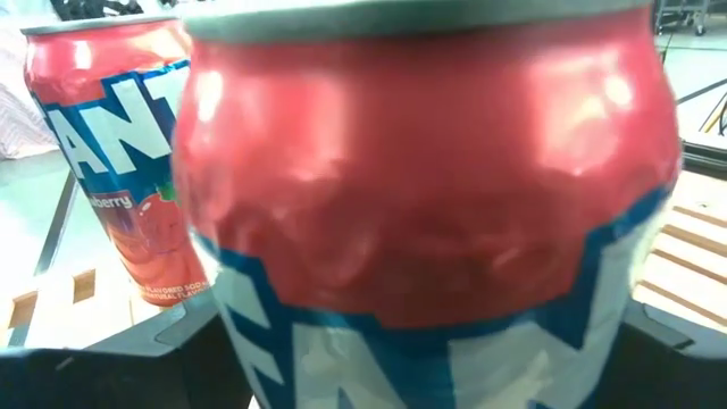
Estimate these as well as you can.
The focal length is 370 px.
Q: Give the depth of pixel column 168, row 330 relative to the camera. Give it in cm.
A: 6.2 cm
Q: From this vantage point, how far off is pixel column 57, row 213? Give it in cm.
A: 248.5 cm
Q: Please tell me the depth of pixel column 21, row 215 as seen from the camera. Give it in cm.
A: 251.5 cm
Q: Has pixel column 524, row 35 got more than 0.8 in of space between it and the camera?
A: yes
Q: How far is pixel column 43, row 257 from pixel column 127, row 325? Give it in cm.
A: 255.2 cm
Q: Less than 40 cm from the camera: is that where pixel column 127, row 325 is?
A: yes
